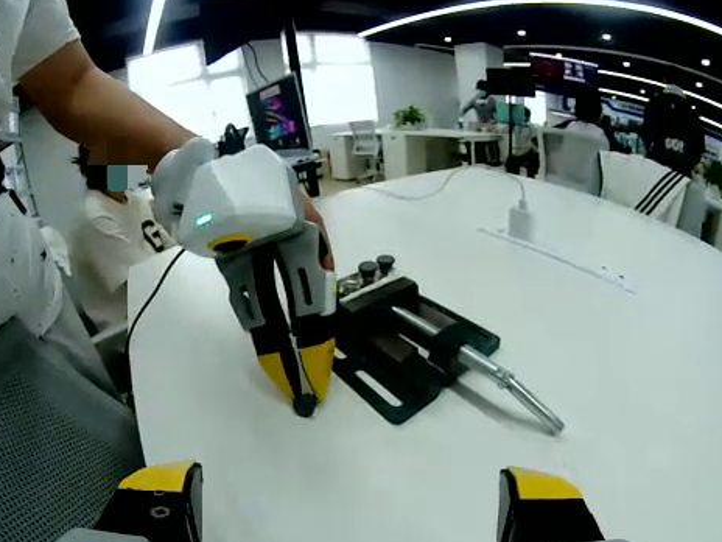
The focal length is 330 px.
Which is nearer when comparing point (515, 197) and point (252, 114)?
point (515, 197)

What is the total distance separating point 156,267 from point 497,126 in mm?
3808

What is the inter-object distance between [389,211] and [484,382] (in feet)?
1.65

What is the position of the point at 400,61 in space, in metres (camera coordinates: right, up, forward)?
(0.708, 3.538, 4.722)

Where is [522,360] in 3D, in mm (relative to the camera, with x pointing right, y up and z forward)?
(148, -77, 267)

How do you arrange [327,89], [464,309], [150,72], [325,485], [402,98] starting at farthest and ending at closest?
1. [402,98]
2. [327,89]
3. [150,72]
4. [464,309]
5. [325,485]

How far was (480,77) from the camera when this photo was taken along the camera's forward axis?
425.0 centimetres

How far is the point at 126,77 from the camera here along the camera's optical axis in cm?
292.3

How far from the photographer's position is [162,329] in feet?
1.18

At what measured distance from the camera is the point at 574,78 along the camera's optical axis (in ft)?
5.95

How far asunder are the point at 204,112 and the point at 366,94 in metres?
2.42

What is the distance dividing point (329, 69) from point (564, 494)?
5221 millimetres

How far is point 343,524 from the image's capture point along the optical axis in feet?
0.50

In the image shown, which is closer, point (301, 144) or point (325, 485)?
point (325, 485)

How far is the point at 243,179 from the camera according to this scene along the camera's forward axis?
18.2cm

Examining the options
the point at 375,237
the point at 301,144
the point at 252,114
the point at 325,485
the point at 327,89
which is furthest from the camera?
the point at 327,89

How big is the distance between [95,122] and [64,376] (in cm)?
24.5

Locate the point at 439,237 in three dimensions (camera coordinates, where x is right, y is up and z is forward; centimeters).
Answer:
(13.2, 5.8, 54.4)

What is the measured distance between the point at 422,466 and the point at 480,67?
18.029ft

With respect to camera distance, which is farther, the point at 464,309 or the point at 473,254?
the point at 473,254

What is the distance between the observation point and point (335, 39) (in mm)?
4126

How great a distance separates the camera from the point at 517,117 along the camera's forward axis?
302.7 centimetres

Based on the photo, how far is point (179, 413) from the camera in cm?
23.7
